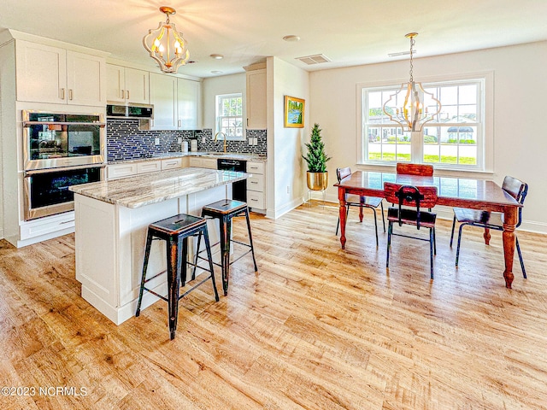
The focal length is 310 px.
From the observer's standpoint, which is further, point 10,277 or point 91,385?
point 10,277

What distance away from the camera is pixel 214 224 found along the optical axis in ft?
10.1

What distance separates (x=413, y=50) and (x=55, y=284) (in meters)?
5.06

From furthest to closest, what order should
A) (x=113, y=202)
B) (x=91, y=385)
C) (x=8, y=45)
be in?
(x=8, y=45) > (x=113, y=202) > (x=91, y=385)

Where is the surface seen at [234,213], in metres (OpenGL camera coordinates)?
(-0.34, -0.07, -2.75)

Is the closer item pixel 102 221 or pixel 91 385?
pixel 91 385

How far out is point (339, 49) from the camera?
13.9 feet

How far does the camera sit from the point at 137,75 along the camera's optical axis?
4996 millimetres

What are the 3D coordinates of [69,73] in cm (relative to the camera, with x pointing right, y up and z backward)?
(-254, 163, -386)

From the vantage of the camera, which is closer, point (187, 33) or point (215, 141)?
point (187, 33)

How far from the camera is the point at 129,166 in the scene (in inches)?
189

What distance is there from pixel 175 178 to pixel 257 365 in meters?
1.72

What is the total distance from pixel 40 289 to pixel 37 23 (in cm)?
266

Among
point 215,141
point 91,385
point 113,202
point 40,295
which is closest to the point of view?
point 91,385

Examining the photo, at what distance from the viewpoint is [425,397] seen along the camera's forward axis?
5.22 feet

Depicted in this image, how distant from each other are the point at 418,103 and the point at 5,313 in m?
4.15

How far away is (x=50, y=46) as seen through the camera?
368 centimetres

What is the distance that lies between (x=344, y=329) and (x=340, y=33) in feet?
10.5

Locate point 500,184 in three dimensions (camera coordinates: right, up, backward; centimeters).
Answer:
(325, 29, -445)

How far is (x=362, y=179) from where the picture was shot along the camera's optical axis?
371 cm

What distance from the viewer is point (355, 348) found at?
1.96m

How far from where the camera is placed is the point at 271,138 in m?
4.82

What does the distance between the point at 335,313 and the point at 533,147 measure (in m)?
3.84
